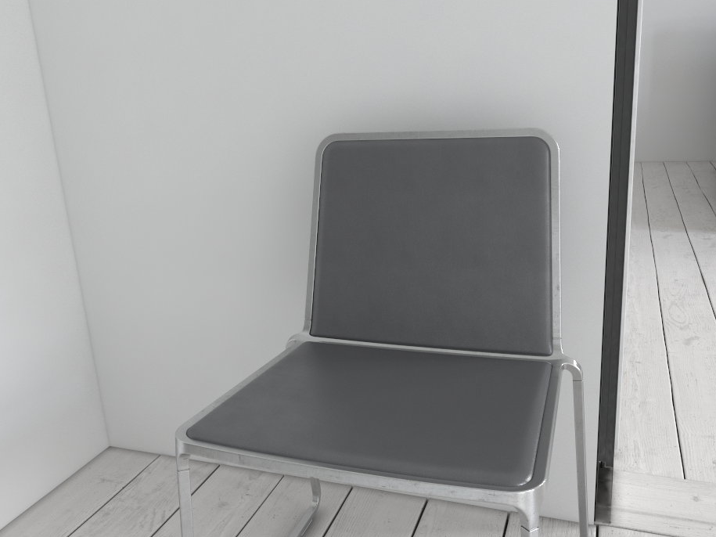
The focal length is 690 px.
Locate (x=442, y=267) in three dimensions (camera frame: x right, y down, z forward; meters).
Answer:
(0.14, 0.00, 1.17)

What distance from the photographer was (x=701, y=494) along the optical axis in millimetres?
1455

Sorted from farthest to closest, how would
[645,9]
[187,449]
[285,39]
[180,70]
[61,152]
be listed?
[645,9], [61,152], [180,70], [285,39], [187,449]

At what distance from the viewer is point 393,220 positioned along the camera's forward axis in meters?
1.19

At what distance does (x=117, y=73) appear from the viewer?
1.48 metres

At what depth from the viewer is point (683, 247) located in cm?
326

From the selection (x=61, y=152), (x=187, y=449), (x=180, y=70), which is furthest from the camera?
(x=61, y=152)

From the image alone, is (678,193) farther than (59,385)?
Yes

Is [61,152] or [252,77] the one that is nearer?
[252,77]

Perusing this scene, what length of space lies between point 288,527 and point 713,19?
5425mm

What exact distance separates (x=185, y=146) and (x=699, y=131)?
5.23m

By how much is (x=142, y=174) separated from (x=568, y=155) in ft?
2.95

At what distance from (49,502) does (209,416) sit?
2.83 feet

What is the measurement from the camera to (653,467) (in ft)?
5.14

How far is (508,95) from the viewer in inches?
47.8

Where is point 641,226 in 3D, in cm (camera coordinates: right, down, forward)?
(151, -22, 369)

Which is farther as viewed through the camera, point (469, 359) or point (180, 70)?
point (180, 70)

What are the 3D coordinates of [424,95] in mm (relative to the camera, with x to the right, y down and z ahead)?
(121, -314, 1265)

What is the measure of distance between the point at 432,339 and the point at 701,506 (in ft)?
2.37

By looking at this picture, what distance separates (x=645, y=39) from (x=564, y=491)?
5.08 m

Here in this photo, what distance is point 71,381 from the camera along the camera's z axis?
1667 mm

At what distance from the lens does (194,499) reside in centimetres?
155

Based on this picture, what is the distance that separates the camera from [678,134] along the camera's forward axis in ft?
18.5
